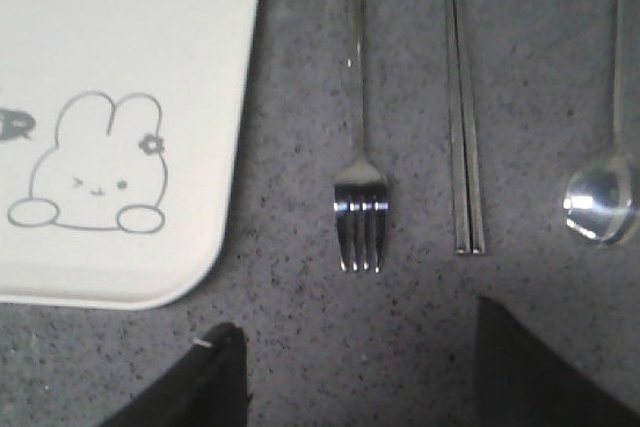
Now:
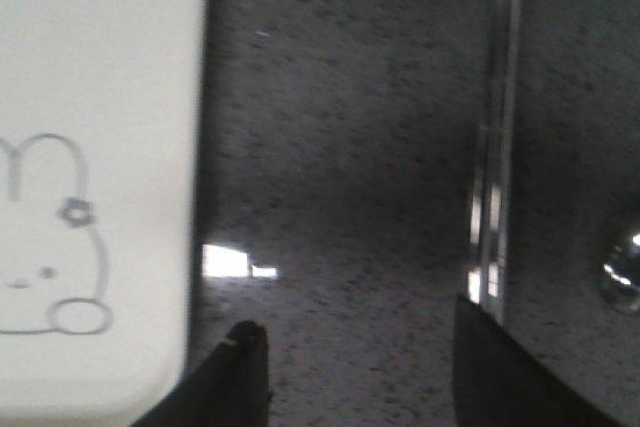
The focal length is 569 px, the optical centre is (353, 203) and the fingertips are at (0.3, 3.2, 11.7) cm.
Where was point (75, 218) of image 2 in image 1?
[150, 148]
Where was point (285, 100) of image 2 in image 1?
[308, 83]
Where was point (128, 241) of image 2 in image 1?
[185, 166]
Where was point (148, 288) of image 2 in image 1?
[197, 201]
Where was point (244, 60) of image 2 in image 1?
[279, 59]
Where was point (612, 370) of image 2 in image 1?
[593, 298]
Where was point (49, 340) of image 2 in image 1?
[113, 236]
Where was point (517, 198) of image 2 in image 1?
[486, 153]
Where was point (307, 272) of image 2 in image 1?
[322, 199]
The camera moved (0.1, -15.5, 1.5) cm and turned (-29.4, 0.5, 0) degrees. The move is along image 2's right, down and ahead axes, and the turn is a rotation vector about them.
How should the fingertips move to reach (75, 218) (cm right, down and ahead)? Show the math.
Match in image 1: (150, 148)
Lens distortion: small
Corrected for the turn = (150, 148) rotated by (29.4, -0.5, 0) degrees = (100, -195)
Parallax in y = -195 - 218 = -413 px
Pixels from centre = -195 - 203 = -398 px
Depth = (focal length * move down - pixels from centre * move ahead) / parallax = (569 * (-15.5) - (-398) * 1.5) / (-413) = (-8819.5 - (-597)) / (-413) = -8222.5 / (-413) = 19.9 cm
Right of the camera = (x - centre x) * depth / focal length = (75 - 353) * 19.9 / 569 = -9.7 cm
Down from the camera = (y - centre y) * depth / focal length = (218 - 203) * 19.9 / 569 = 0.5 cm
Offset = (right, down, depth) - fingertips = (-9.7, 0.5, 19.9) - (0.3, 3.2, 11.7) = (-10.0, -2.7, 8.2) cm
Between the fingers? no
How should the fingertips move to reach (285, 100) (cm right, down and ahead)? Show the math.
Match in image 1: (308, 83)
Lens distortion: small
Corrected for the turn = (308, 83) rotated by (29.4, -0.5, 0) degrees = (288, -297)
Parallax in y = -297 - 100 = -397 px
Pixels from centre = -297 - 203 = -500 px
Depth = (focal length * move down - pixels from centre * move ahead) / parallax = (569 * (-15.5) - (-500) * 1.5) / (-397) = (-8819.5 - (-750)) / (-397) = -8069.5 / (-397) = 20.3 cm
Right of the camera = (x - centre x) * depth / focal length = (285 - 353) * 20.3 / 569 = -2.4 cm
Down from the camera = (y - centre y) * depth / focal length = (100 - 203) * 20.3 / 569 = -3.7 cm
Offset = (right, down, depth) - fingertips = (-2.4, -3.7, 20.3) - (0.3, 3.2, 11.7) = (-2.7, -6.9, 8.6) cm
Between the fingers? no
